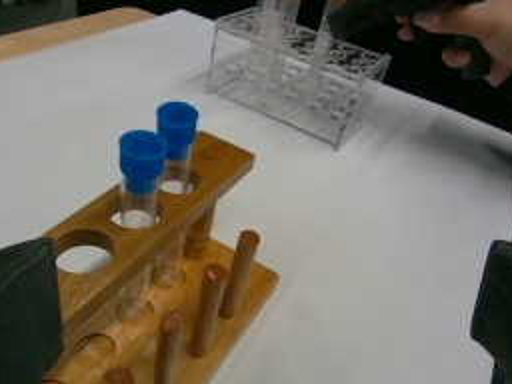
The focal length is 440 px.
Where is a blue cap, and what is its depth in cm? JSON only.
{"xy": [177, 115], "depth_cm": 17.1}
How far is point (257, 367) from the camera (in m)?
0.232
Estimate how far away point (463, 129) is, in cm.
49.2
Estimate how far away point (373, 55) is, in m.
0.420
